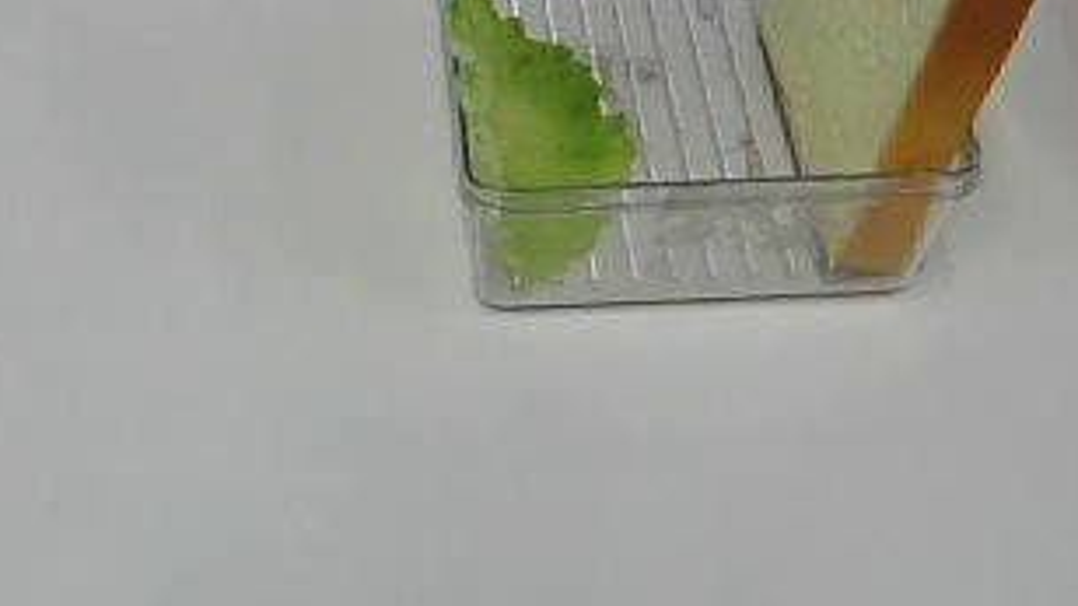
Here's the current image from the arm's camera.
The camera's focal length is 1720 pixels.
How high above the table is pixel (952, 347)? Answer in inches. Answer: Its height is 0.0in.
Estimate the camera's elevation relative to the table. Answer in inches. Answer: The camera is at 13.9in.
